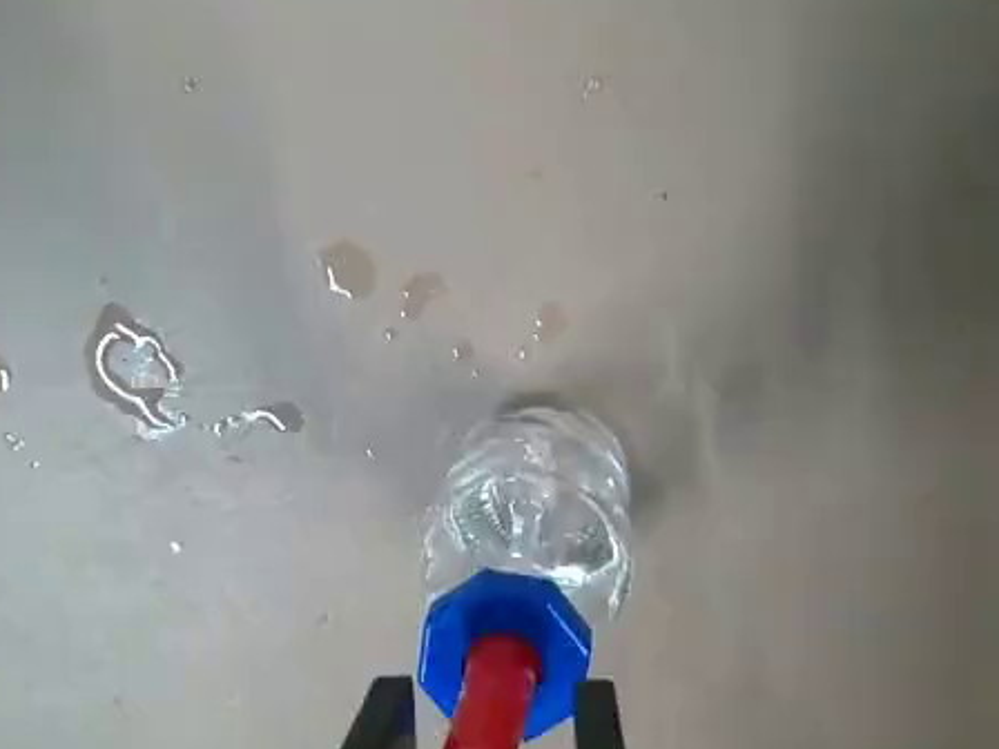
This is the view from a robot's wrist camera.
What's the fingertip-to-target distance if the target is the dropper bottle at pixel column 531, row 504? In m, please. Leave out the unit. 0.065
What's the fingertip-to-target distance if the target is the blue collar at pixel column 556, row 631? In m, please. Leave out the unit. 0.024
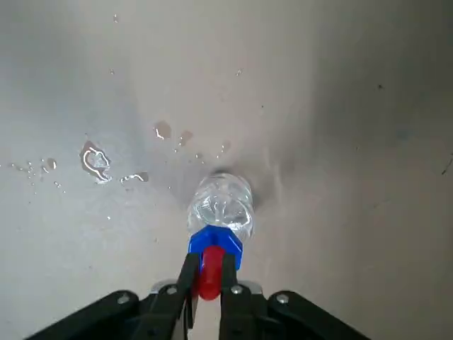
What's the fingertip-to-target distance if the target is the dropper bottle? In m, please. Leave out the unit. 0.067
